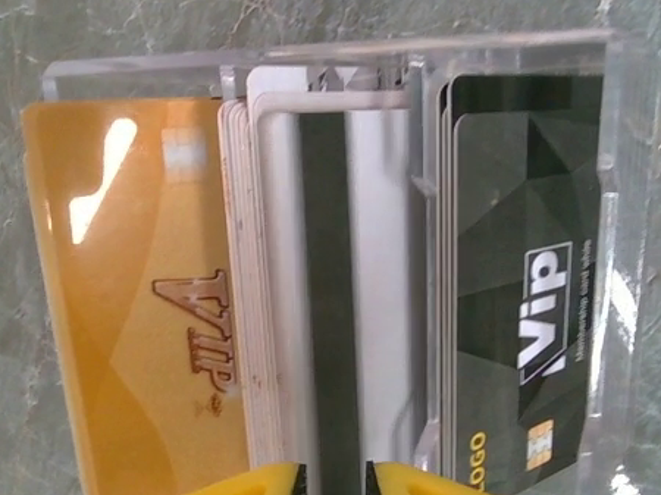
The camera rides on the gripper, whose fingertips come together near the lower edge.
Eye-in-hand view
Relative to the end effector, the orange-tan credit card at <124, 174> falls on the left.
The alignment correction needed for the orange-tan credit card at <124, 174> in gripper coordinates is 4 cm left and 4 cm up.
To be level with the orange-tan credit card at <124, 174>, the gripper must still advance 3 cm.
